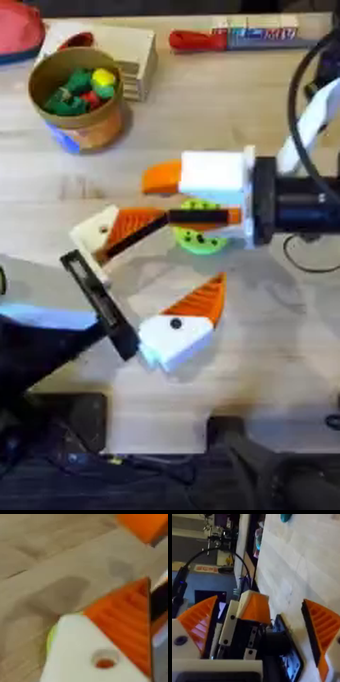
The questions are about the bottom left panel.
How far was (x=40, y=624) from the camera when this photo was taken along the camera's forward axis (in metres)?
0.376

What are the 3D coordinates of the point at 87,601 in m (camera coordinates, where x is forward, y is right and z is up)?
(0.411, 0.005, -0.004)

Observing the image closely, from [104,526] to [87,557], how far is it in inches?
3.68

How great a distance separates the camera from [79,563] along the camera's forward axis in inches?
18.21

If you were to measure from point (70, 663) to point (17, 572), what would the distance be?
1.112ft

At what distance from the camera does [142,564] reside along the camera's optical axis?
0.480m

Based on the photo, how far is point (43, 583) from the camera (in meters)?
0.425

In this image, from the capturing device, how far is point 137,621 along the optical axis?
12.5 cm

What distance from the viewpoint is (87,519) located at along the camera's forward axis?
0.554 m

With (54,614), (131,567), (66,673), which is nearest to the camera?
(66,673)

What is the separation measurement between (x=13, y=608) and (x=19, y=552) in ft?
0.344

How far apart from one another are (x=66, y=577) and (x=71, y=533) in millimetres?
106

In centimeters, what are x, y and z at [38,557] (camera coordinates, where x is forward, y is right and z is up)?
(46.2, -5.8, 5.3)

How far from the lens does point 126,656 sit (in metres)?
0.107

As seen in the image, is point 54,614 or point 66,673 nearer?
point 66,673

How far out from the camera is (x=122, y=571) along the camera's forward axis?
18.18 inches

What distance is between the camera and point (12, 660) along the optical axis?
1.112 feet

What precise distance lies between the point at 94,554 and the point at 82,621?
1.201ft

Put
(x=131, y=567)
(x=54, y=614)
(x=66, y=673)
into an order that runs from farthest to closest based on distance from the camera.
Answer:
(x=131, y=567) > (x=54, y=614) > (x=66, y=673)

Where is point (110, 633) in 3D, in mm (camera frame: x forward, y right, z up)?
(119, 9, -12)

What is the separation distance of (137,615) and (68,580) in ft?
1.018
